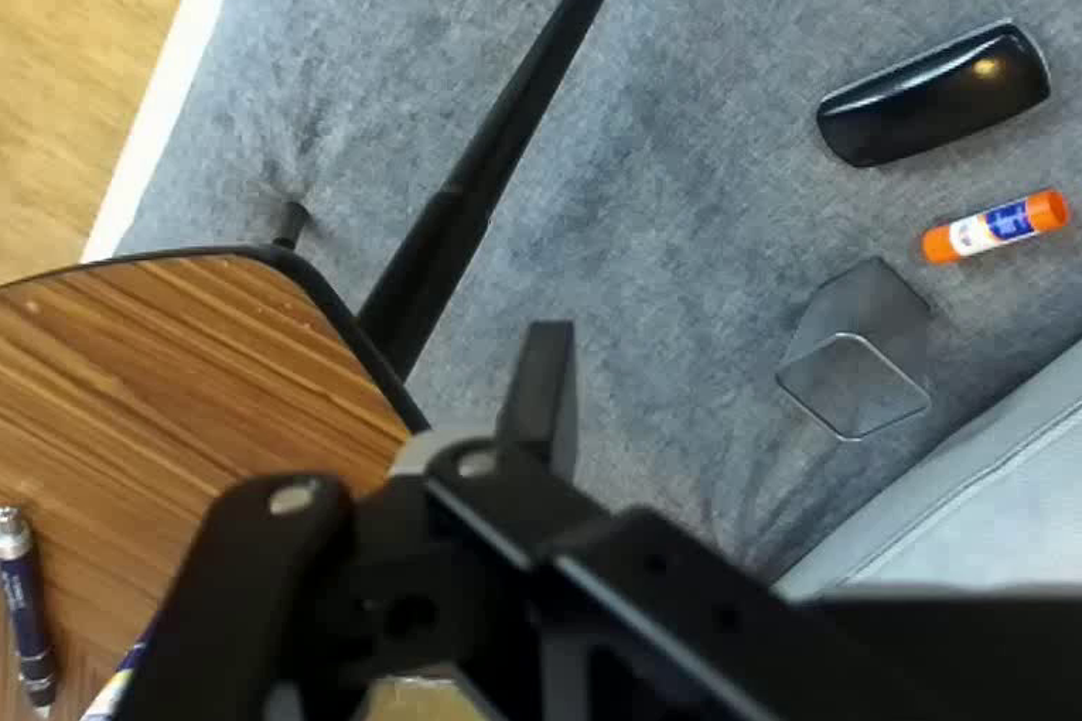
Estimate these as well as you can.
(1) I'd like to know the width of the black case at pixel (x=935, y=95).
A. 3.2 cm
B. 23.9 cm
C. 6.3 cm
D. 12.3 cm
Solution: C. 6.3 cm
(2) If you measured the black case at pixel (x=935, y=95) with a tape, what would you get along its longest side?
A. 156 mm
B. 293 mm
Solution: A. 156 mm
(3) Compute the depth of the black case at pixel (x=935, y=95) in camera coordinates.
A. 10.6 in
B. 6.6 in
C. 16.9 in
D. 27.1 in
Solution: D. 27.1 in
